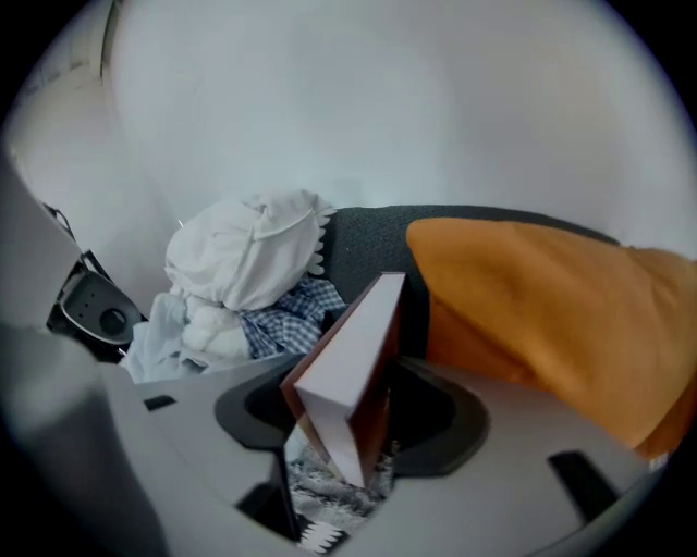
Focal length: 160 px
distance camera to the spot at pixel (217, 171) = 26.1 cm
depth to the spot at pixel (297, 301) = 20.3 cm
the spot at pixel (217, 171) to the spot at pixel (297, 301) dist = 34.3 cm
